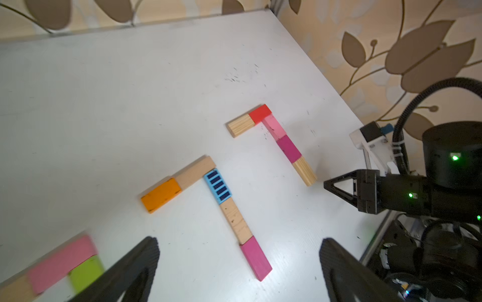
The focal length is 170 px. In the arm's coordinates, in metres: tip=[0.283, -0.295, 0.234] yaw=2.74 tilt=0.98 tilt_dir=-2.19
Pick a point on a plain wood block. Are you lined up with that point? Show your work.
Plain wood block: at (194, 171)
Going straight down, the gripper lands at: (200, 243)
Offset right in the picture ≈ -0.024 m
Offset up in the picture ≈ 0.109 m
Picture right, in the arm's axes = (cos(yaw), sin(yaw)) = (cos(2.74), sin(2.74)) = (-0.920, 0.391)
Picture up, in the arm's axes = (-sin(yaw), cos(yaw)) = (-0.391, -0.920)
Move = offset right × picture right + offset up × picture up = -0.024 × (-0.920, 0.391) + 0.109 × (-0.391, -0.920) = (-0.021, -0.110) m
New position = tip + move = (0.283, -0.295) + (-0.021, -0.110) = (0.262, -0.405) m
Length of the move = √((-0.021)² + (-0.110)²) = 0.112 m
Lined up (within 0.02 m)? 0.112 ≥ 0.02, so no
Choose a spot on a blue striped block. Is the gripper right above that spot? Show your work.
Blue striped block: at (218, 186)
Going straight down, the gripper lands at: (200, 243)
Offset right in the picture ≈ 0.021 m
Offset up in the picture ≈ 0.087 m
Picture right, in the arm's axes = (cos(yaw), sin(yaw)) = (cos(2.74), sin(2.74)) = (-0.920, 0.391)
Picture up, in the arm's axes = (-sin(yaw), cos(yaw)) = (-0.391, -0.920)
Move = offset right × picture right + offset up × picture up = 0.021 × (-0.920, 0.391) + 0.087 × (-0.391, -0.920) = (-0.053, -0.072) m
New position = tip + move = (0.283, -0.295) + (-0.053, -0.072) = (0.230, -0.367) m
Length of the move = √((-0.053)² + (-0.072)²) = 0.089 m
Lined up (within 0.02 m)? 0.089 ≥ 0.02, so no
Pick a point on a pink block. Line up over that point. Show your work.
Pink block: at (274, 128)
Going straight down, the gripper lands at: (200, 243)
Offset right in the picture ≈ 0.147 m
Offset up in the picture ≈ 0.229 m
Picture right, in the arm's axes = (cos(yaw), sin(yaw)) = (cos(2.74), sin(2.74)) = (-0.920, 0.391)
Picture up, in the arm's axes = (-sin(yaw), cos(yaw)) = (-0.391, -0.920)
Move = offset right × picture right + offset up × picture up = 0.147 × (-0.920, 0.391) + 0.229 × (-0.391, -0.920) = (-0.225, -0.153) m
New position = tip + move = (0.283, -0.295) + (-0.225, -0.153) = (0.058, -0.448) m
Length of the move = √((-0.225)² + (-0.153)²) = 0.272 m
Lined up before moving (within 0.02 m)? 0.272 ≥ 0.02, so no
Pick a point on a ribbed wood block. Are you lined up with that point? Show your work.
Ribbed wood block: at (240, 125)
Going straight down, the gripper lands at: (200, 243)
Offset right in the picture ≈ 0.061 m
Offset up in the picture ≈ 0.217 m
Picture right, in the arm's axes = (cos(yaw), sin(yaw)) = (cos(2.74), sin(2.74)) = (-0.920, 0.391)
Picture up, in the arm's axes = (-sin(yaw), cos(yaw)) = (-0.391, -0.920)
Move = offset right × picture right + offset up × picture up = 0.061 × (-0.920, 0.391) + 0.217 × (-0.391, -0.920) = (-0.141, -0.176) m
New position = tip + move = (0.283, -0.295) + (-0.141, -0.176) = (0.142, -0.471) m
Length of the move = √((-0.141)² + (-0.176)²) = 0.226 m
Lined up (within 0.02 m)? 0.226 ≥ 0.02, so no
